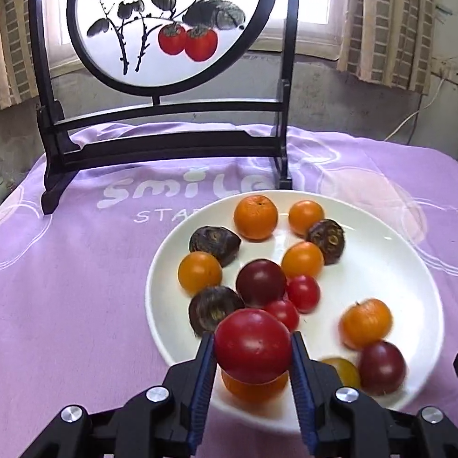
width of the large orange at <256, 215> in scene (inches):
1.7
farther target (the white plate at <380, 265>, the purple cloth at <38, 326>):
white plate
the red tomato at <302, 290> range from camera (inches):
8.8
